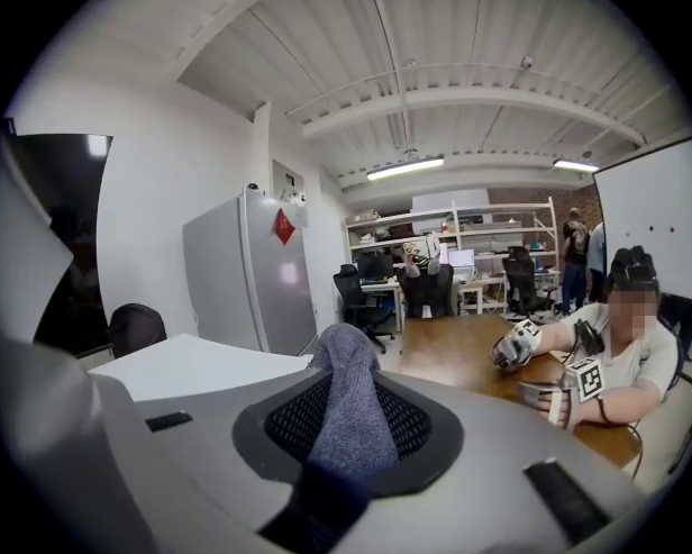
[request] Depth-wise, the cloth at pixel x=351, y=408 or pixel x=390, y=333: which comes first? Not visible? Then just say "NOT_FOUND".
[reply] The cloth at pixel x=351, y=408
